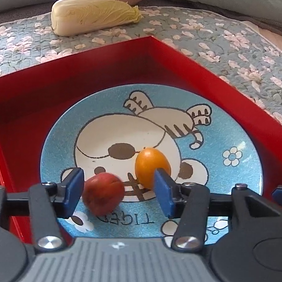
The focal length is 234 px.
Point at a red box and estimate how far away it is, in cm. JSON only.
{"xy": [150, 48], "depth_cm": 31.7}
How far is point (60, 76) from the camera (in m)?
0.27
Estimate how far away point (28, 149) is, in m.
0.23
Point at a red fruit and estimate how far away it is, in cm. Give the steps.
Location: (103, 193)
Opposite edges: (88, 178), (116, 206)
Size in pixels = √((116 − 88)² + (206 − 178)²) = 40 px
Physical size ≈ 3.1 cm
Distance from the camera = focal length × physical size / size in pixels = 234 × 3.1 / 40 = 18.1 cm
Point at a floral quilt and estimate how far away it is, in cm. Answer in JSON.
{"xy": [259, 69], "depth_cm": 38.7}
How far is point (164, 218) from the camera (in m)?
0.18
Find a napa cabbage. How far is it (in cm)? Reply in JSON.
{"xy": [94, 16], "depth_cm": 44.7}
